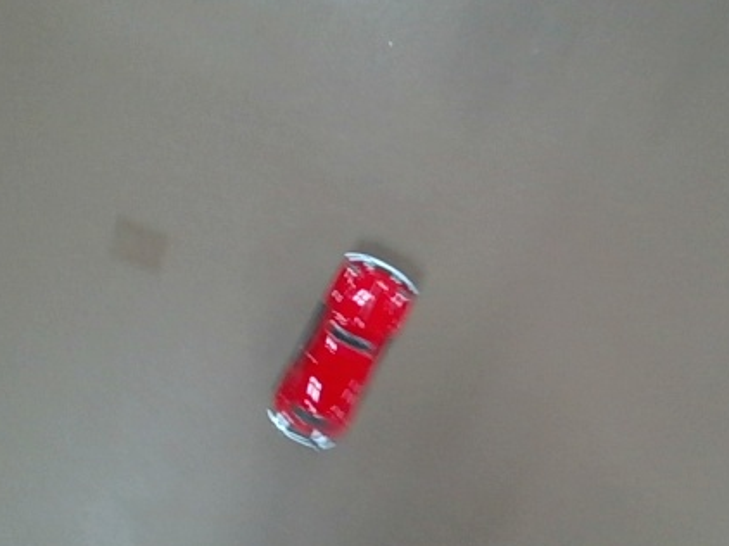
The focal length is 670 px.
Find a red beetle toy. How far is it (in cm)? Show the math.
Location: (368, 296)
Opposite edges: (296, 441), (387, 264)
Apparent span = sqrt((387 - 296)^2 + (441 - 264)^2) = 199 px
Physical span: about 11.7 cm
Distance = focal length * physical span / apparent span = 670 * 11.7 / 199 = 39.4 cm
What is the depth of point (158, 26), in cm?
34.5
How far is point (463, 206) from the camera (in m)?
0.38
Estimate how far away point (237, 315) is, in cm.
38.7
